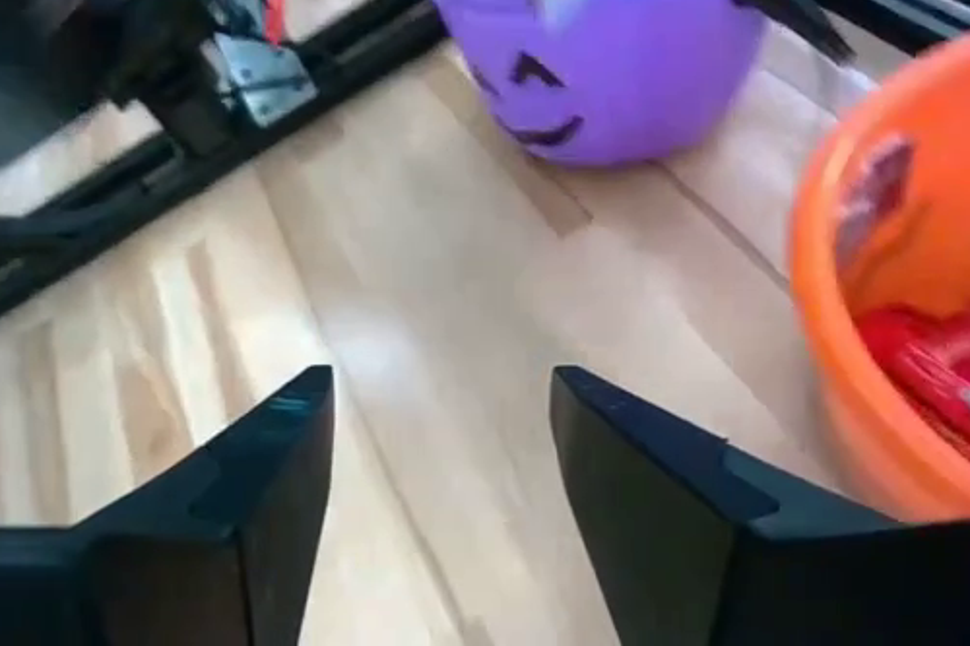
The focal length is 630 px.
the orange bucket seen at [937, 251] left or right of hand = Right.
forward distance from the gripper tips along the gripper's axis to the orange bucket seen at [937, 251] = 13 cm.
